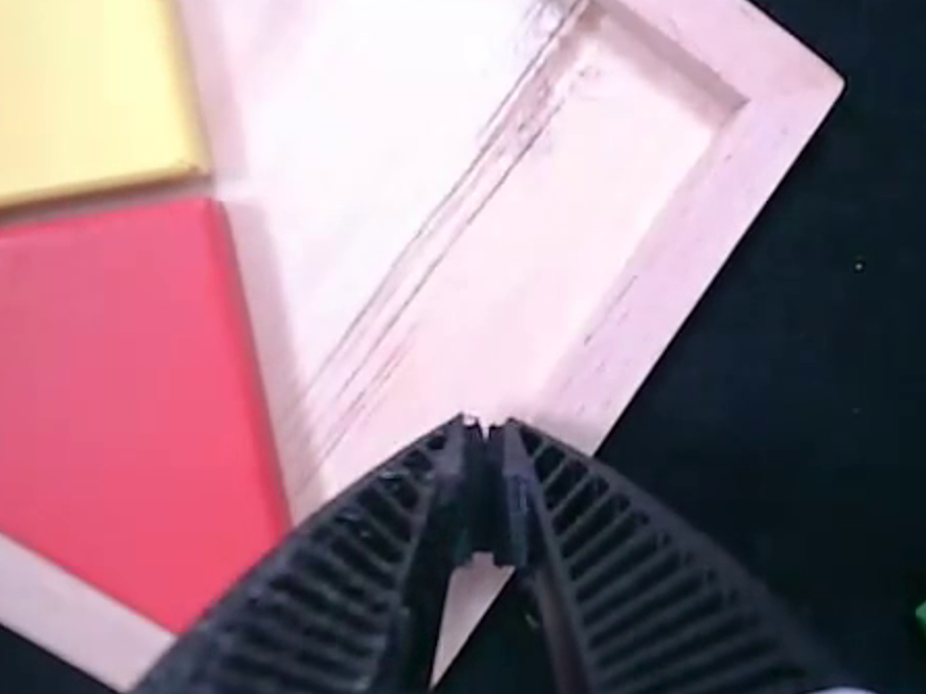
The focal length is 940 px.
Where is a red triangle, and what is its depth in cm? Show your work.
Location: (73, 376)
Edge pixels: (48, 222), (114, 597)
Size in the image = sqrt((114 - 48)**2 + (597 - 222)**2) = 381 px
Physical size ~ 5.0 cm
Distance from the camera = focal length * physical size / size in the image = 940 * 5.0 / 381 = 12.3 cm
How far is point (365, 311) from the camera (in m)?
0.133
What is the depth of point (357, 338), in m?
0.133
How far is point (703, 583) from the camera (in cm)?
9.6
